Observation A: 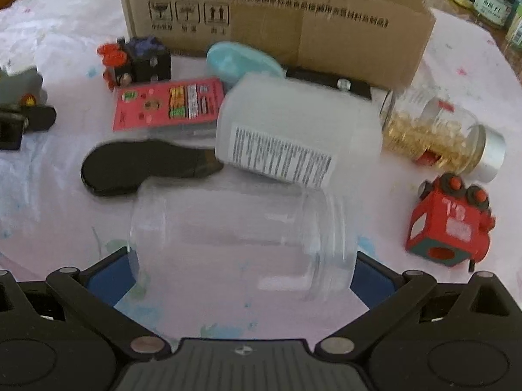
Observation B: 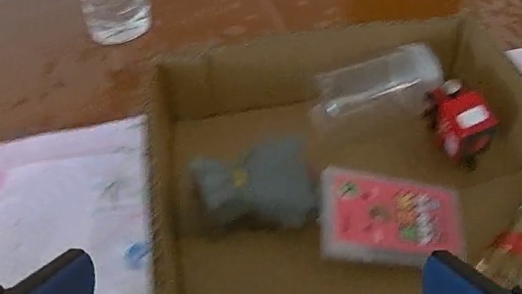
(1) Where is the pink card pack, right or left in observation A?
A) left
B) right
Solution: A)
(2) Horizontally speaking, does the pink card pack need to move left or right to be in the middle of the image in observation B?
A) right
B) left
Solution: B)
